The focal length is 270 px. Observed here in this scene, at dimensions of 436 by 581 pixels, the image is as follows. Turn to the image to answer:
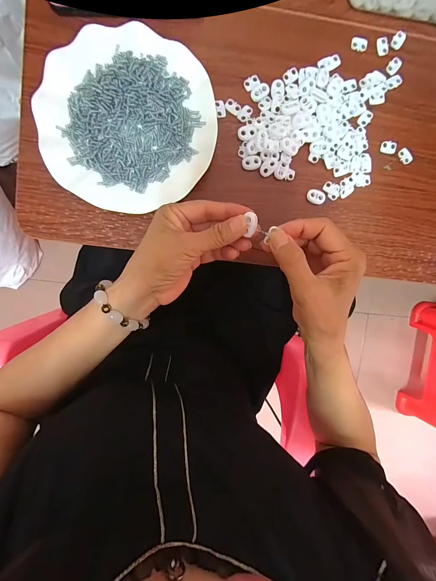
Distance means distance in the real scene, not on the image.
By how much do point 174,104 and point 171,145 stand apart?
0.140ft

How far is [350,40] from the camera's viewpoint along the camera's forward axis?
0.313 meters

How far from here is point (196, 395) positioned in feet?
1.279

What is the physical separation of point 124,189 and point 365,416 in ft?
1.305

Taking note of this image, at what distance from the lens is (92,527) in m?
0.270

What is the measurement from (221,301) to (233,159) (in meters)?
0.209

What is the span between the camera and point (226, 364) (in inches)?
16.73

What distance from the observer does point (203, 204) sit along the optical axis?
25.1cm

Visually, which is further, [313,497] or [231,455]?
[231,455]

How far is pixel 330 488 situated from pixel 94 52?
48.9cm

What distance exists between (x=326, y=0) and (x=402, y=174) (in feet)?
0.707

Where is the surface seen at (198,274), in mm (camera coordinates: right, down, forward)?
(-30, -25, 421)

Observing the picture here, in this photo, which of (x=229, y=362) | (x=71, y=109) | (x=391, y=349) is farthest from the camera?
(x=391, y=349)

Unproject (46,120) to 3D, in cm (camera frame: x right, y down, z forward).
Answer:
(-18.1, -18.0, 28.5)

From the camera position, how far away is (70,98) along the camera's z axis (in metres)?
0.289

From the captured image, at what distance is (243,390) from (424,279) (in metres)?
0.295

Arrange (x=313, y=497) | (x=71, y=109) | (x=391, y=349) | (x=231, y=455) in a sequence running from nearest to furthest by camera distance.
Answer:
1. (x=313, y=497)
2. (x=71, y=109)
3. (x=231, y=455)
4. (x=391, y=349)

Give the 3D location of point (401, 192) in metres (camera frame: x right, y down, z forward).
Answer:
(0.230, -0.123, 0.338)

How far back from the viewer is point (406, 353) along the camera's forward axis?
3.052 feet

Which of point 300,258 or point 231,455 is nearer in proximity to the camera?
point 300,258

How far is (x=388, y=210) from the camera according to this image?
340 millimetres

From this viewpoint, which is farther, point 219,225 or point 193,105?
point 193,105

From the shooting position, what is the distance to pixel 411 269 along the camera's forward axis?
350 mm
